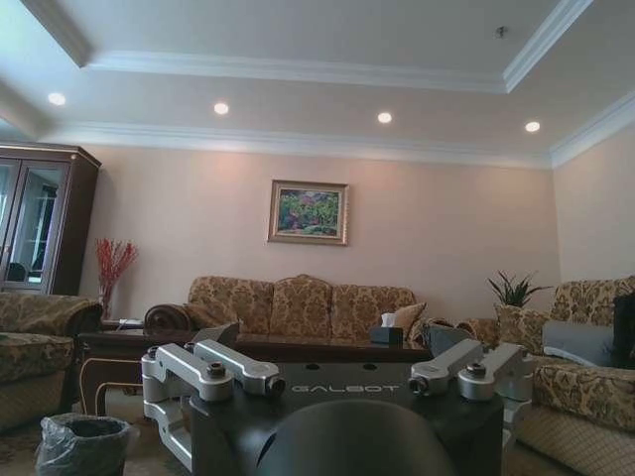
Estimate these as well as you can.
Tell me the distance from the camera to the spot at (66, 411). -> 6.9 ft.
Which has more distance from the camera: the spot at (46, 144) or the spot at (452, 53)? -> The spot at (46, 144).
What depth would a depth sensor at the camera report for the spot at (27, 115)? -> 12.4 ft.
